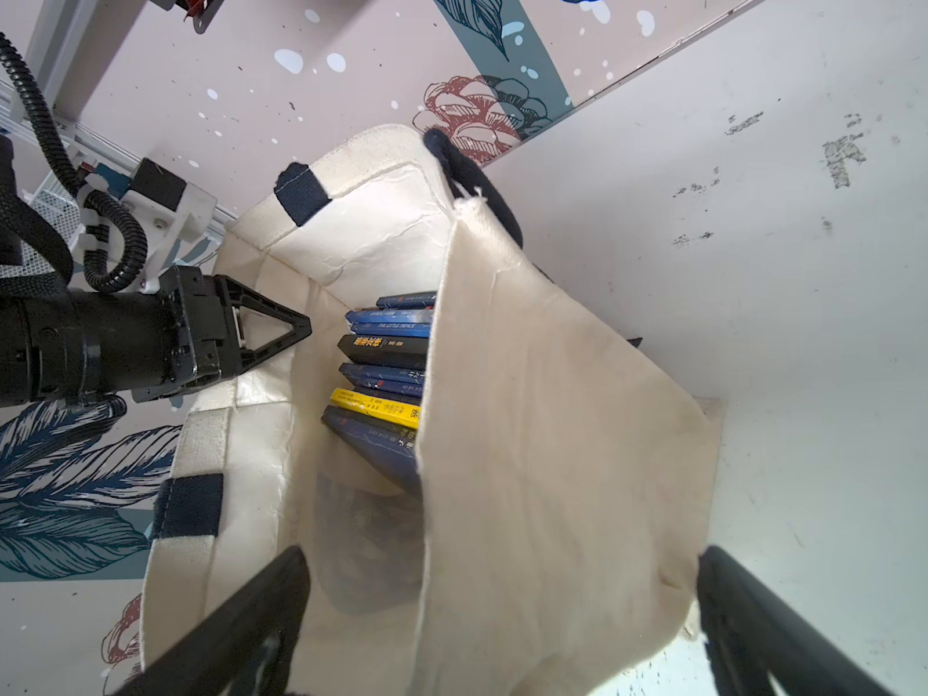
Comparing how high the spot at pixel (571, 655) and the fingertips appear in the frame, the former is lower.
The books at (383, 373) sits 9 inches from the gripper's fingertips.
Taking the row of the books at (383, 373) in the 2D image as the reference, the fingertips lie below it.
